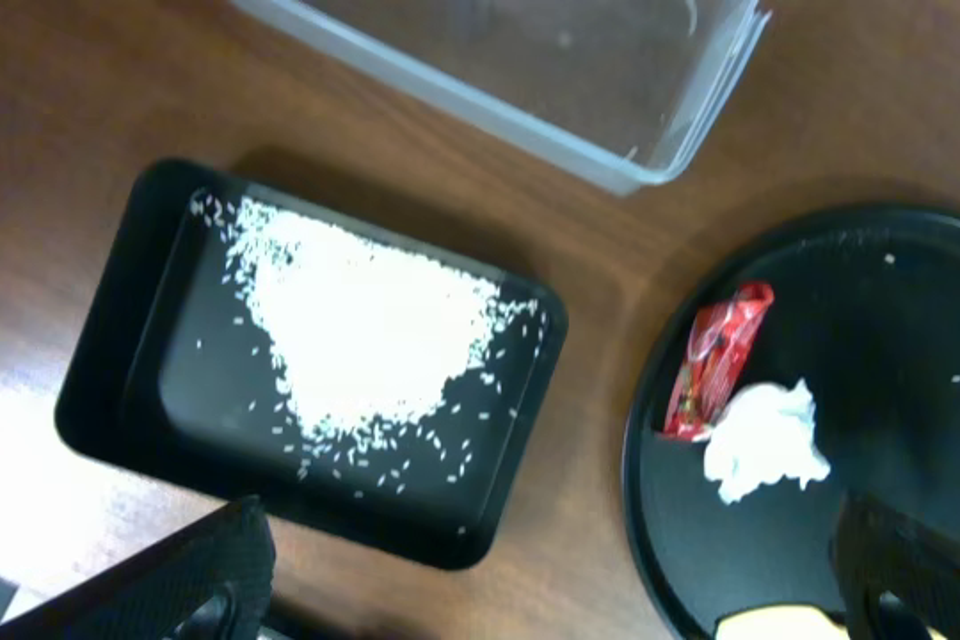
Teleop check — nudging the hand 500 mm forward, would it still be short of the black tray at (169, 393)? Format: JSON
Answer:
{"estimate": false}
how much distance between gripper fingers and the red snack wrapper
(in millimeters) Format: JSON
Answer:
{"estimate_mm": 289}
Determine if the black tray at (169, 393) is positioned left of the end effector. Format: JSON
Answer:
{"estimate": true}
